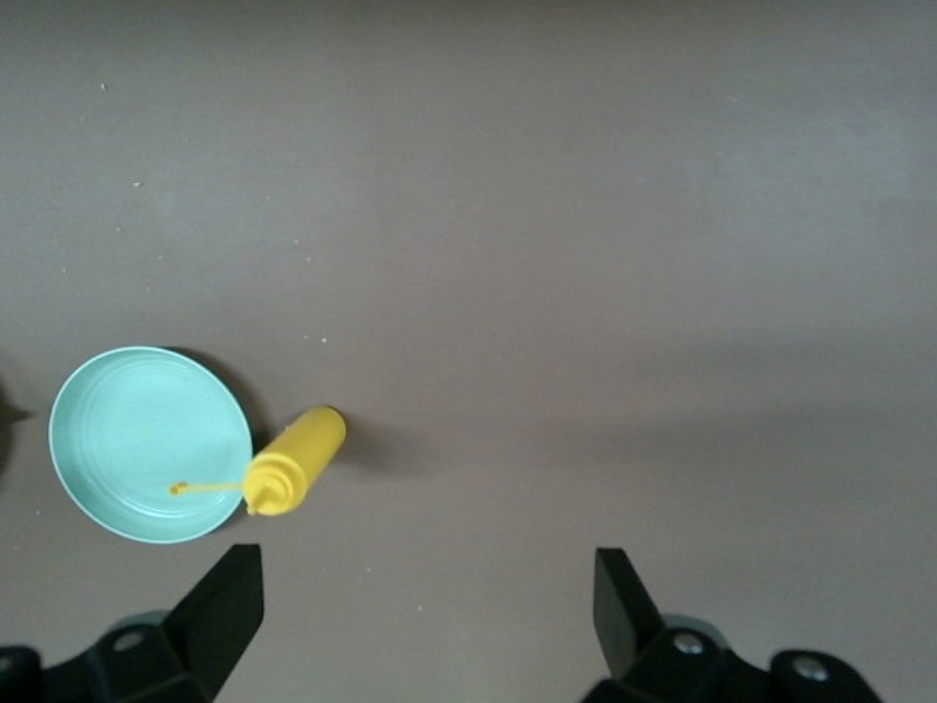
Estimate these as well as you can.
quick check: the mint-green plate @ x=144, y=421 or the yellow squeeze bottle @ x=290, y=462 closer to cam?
Closer: the yellow squeeze bottle
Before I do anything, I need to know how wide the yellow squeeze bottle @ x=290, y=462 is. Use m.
About 0.043 meters across.
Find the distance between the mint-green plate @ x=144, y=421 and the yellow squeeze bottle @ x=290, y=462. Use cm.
Best guess: 23.3 centimeters.
